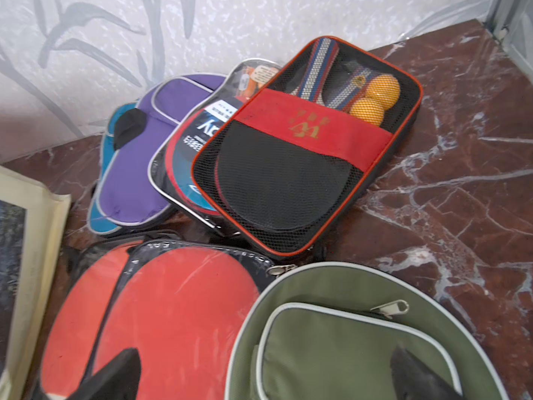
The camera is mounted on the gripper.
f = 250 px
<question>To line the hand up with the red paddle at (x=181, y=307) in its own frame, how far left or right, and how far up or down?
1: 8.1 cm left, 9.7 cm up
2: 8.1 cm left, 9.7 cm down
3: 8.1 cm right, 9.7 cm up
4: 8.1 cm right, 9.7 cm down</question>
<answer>2</answer>
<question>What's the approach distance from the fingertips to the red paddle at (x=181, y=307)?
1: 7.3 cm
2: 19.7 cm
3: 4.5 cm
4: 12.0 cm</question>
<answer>4</answer>
